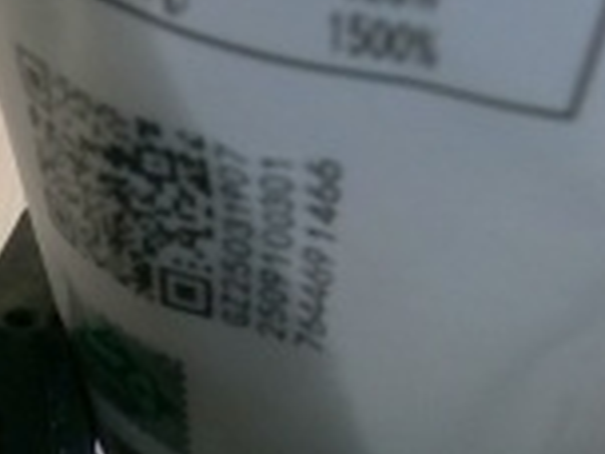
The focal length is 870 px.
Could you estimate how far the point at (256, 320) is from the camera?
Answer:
It's 0.063 metres away.
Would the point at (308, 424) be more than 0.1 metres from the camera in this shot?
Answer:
no
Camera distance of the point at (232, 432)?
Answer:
About 0.072 metres.
